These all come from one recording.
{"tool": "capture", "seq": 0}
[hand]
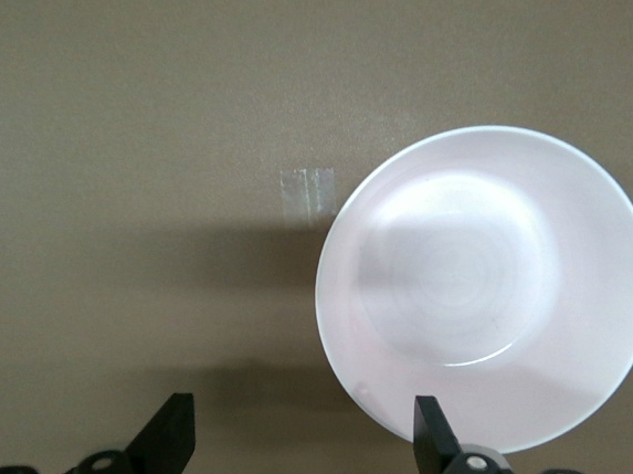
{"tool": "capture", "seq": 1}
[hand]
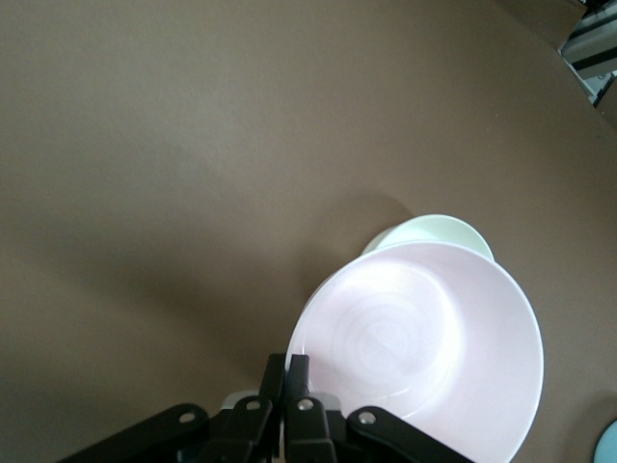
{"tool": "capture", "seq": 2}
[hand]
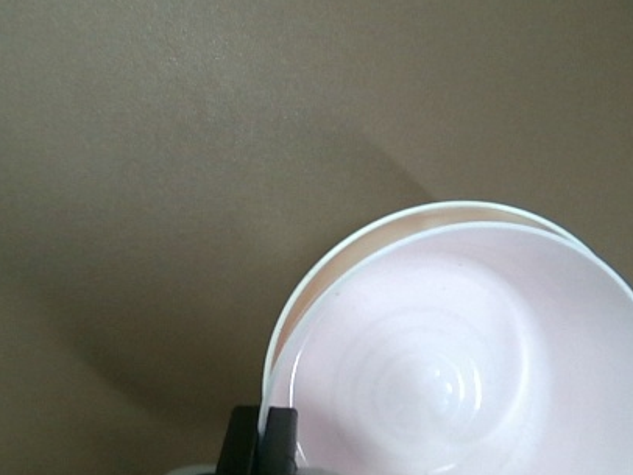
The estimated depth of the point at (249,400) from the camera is 22.9cm.
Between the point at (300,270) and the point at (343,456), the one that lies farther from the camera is the point at (300,270).
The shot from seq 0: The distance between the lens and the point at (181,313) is 19.7cm.
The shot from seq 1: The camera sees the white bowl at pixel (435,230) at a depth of 29.9cm.
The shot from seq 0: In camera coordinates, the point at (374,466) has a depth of 20.1cm.
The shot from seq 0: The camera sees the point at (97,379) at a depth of 20.2cm.
